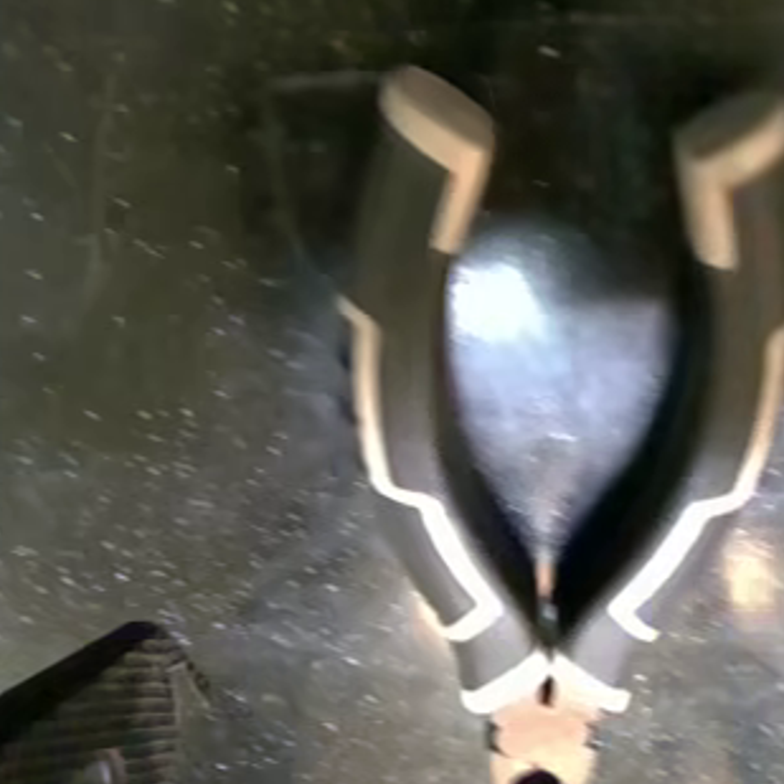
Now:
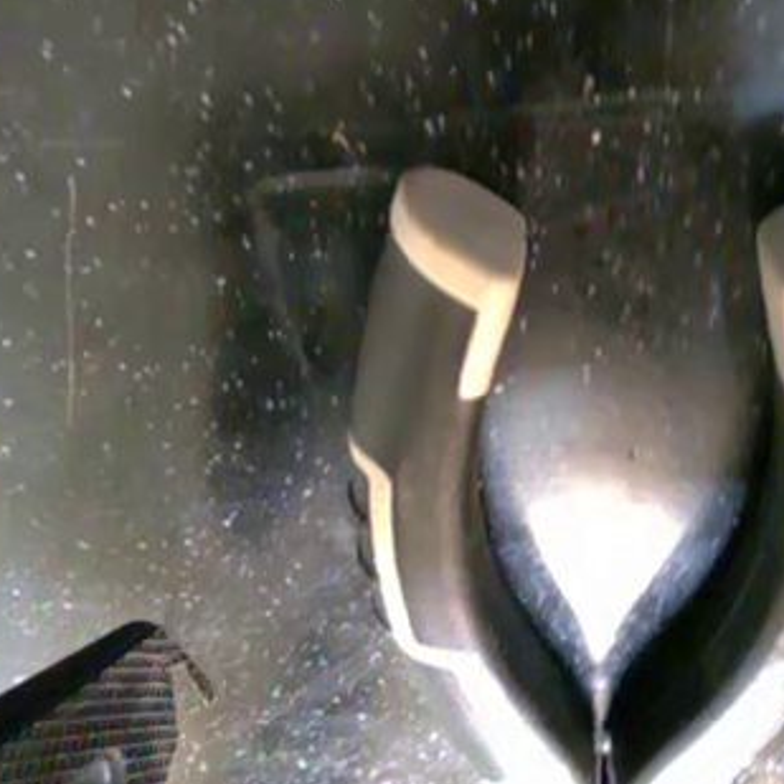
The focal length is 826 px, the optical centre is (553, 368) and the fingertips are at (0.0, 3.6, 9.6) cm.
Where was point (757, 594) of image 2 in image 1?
[677, 449]
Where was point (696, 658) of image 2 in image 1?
[627, 515]
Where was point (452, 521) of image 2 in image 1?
[427, 371]
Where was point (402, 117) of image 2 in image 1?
[392, 30]
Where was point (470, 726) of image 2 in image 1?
[433, 562]
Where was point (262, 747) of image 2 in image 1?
[240, 620]
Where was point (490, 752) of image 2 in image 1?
[452, 581]
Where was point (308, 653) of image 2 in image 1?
[287, 522]
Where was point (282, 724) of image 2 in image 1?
[260, 596]
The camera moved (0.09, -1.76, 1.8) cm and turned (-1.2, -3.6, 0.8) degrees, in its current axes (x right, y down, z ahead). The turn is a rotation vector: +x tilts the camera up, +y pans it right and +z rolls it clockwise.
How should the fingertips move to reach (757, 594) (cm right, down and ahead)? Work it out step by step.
Match in image 1: (677, 449)
Lens distortion: small
Without the rotation = (677, 449) rotated by (1.2, 3.6, -0.8) degrees = (731, 430)
Disparity in y = 430 - 594 = -164 px
Pixels from centre = 430 - 368 = 62 px
Depth = (focal length * move down - pixels from centre * move ahead) / disparity = (826 * (-1.76) - 62 * 1.8) / (-164) = (-1453.76 - 111.6) / (-164) = -1565.36 / (-164) = 9.5 cm
Right of the camera = (x - centre x) * depth / focal length = (757 - 553) * 9.5 / 826 = 2.3 cm
Down from the camera = (y - centre y) * depth / focal length = (594 - 368) * 9.5 / 826 = 2.6 cm
From the fingertips = (right, down, depth) - fingertips = (2.3, 2.6, 9.5) - (0.0, 3.6, 9.6) = (2.3, -1.0, -0.1) cm
Between the fingers? maybe
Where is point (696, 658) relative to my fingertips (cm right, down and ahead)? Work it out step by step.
Match in image 1: (627, 515)
Lens distortion: small
Without the rotation = (627, 515) rotated by (1.2, 3.6, -0.8) degrees = (681, 497)
Disparity in y = 497 - 658 = -161 px
Pixels from centre = 497 - 368 = 129 px
Depth = (focal length * move down - pixels from centre * move ahead) / disparity = (826 * (-1.76) - 129 * 1.8) / (-161) = (-1453.76 - 232.2) / (-161) = -1685.96 / (-161) = 10.5 cm
Right of the camera = (x - centre x) * depth / focal length = (696 - 553) * 10.5 / 826 = 1.8 cm
Down from the camera = (y - centre y) * depth / focal length = (658 - 368) * 10.5 / 826 = 3.7 cm
From the fingertips = (right, down, depth) - fingertips = (1.8, 3.7, 10.5) - (0.0, 3.6, 9.6) = (1.8, 0.1, 0.9) cm
Between the fingers? maybe
